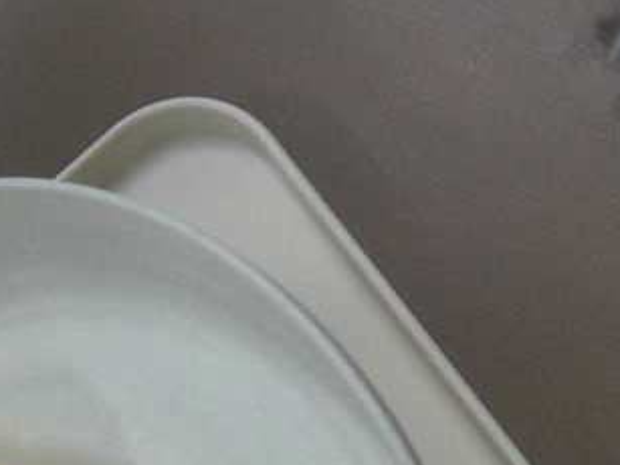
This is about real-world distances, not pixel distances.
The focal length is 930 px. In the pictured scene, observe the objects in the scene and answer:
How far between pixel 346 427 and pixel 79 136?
0.16 metres

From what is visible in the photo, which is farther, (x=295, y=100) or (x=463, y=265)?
(x=295, y=100)

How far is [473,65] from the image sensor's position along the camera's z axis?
0.26 m

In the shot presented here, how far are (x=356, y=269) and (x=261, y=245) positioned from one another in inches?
1.18

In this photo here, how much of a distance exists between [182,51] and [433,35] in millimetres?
80

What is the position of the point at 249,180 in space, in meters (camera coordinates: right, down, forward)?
(-0.017, -0.015, 0.279)

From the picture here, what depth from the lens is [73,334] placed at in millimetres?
223

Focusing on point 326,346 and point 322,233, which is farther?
point 322,233

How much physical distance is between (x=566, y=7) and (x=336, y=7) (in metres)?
0.07

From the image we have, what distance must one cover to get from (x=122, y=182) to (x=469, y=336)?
119 millimetres

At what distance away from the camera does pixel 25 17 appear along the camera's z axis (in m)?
0.32

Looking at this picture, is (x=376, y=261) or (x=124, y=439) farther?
(x=376, y=261)

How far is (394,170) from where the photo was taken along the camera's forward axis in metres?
0.26

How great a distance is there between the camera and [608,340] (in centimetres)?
23.5

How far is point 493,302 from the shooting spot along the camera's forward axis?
9.72 inches

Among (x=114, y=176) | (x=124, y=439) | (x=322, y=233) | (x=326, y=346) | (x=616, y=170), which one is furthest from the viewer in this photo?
(x=114, y=176)

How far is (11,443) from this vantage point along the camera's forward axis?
23.1cm

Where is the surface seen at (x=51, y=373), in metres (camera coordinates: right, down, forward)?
(-0.060, 0.033, 0.227)

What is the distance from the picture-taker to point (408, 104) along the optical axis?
0.870 feet

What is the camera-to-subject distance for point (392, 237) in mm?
260

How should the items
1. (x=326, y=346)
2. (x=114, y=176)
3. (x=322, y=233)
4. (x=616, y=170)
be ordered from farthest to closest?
(x=114, y=176)
(x=322, y=233)
(x=616, y=170)
(x=326, y=346)

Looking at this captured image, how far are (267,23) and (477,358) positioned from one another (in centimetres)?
11.9

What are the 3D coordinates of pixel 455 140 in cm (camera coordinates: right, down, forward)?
(4.1, -2.6, 25.8)
